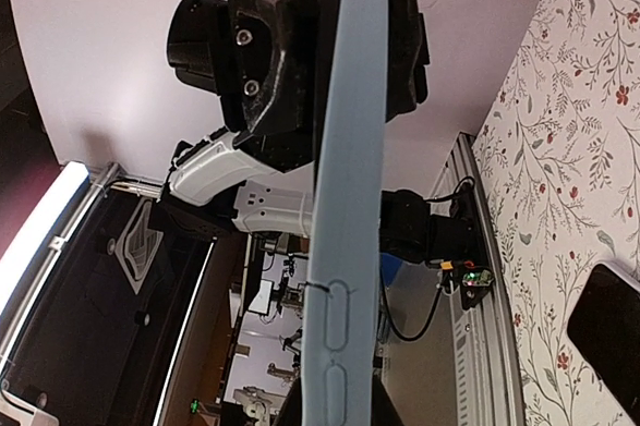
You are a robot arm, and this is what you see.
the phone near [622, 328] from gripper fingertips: 23.1 cm
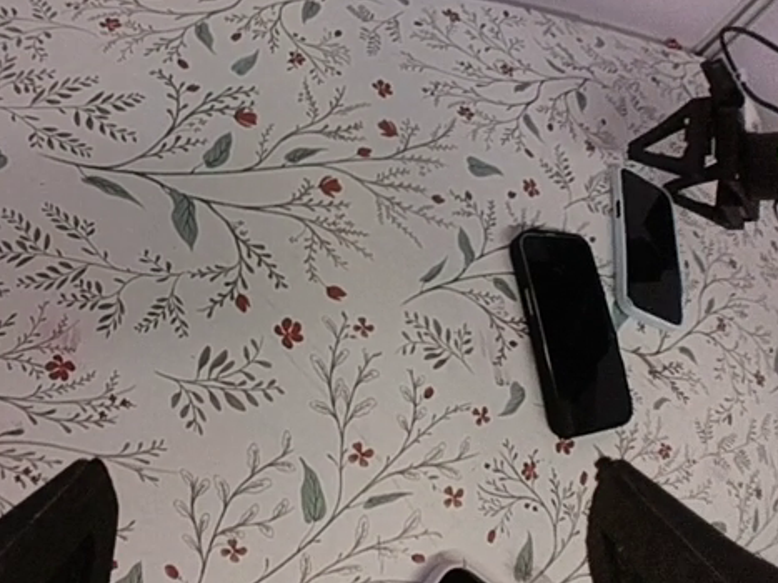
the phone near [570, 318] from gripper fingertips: 32.1 cm
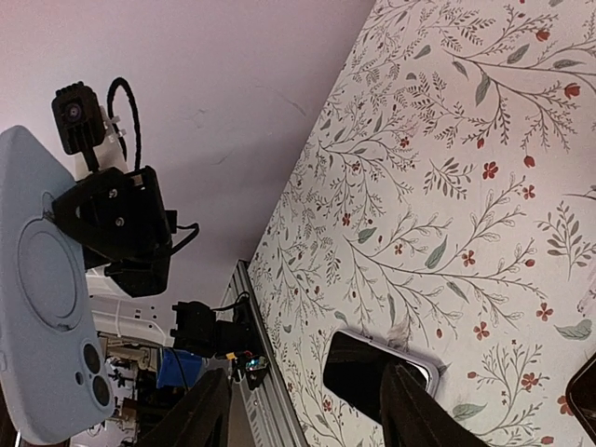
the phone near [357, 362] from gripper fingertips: 23.7 cm
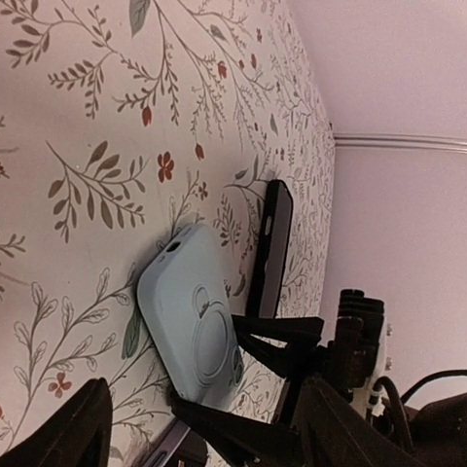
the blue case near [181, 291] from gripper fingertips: 8.9 cm
